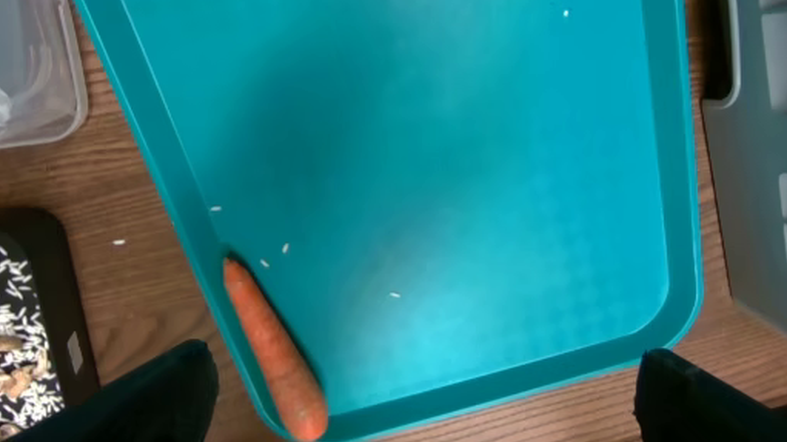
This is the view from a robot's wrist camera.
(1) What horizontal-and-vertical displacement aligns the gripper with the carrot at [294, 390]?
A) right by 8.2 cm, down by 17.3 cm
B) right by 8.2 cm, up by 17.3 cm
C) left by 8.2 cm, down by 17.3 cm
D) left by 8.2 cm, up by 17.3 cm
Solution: C
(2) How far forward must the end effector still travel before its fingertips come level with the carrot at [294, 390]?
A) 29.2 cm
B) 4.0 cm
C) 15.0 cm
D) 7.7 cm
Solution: C
